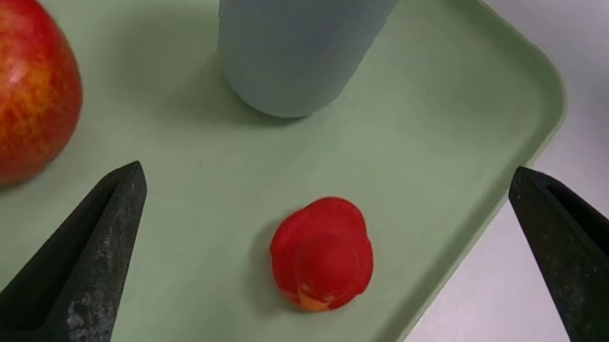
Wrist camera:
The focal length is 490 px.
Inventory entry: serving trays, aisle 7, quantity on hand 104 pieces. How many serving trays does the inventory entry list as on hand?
The entry lists 104 pieces on hand.
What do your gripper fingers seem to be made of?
They look like black plastic or rubber with a scuffed surface.
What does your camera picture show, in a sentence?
It shows a pale green tray holding an apple-like fruit, a blue-grey cup-like object and a small red object, with dark gripper fingers at both sides.
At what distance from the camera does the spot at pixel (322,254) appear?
18.9 centimetres or so.
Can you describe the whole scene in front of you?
I'm looking down at a pale green tray with rounded corners on a whitish surface. On it are a shiny red and yellow fruit that looks like an apple, a blue-grey cup-like object, and a small lumpy red object with a bit of orange. My two dark gripper fingers reach in from the left and right edges.
